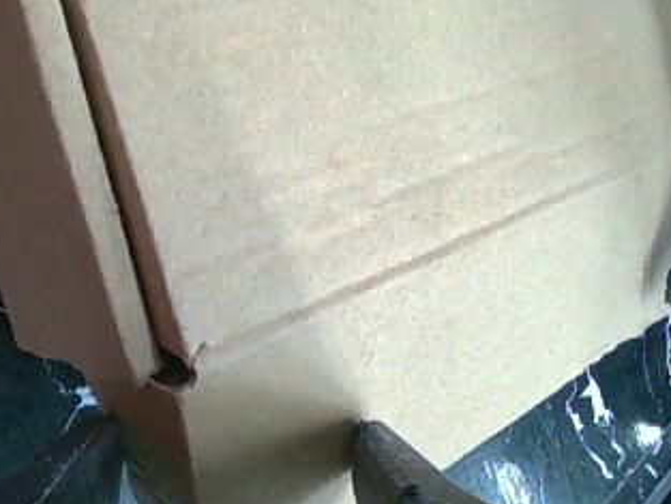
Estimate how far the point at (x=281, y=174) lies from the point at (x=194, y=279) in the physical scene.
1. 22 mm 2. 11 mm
1
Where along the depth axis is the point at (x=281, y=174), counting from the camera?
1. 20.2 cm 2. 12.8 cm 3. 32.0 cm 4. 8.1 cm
2
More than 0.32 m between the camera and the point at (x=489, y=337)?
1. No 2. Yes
1
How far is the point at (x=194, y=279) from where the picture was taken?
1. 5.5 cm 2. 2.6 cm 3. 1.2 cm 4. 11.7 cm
4
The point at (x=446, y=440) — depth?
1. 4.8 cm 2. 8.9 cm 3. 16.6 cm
3
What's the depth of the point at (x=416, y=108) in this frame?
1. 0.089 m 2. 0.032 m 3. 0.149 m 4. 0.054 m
3
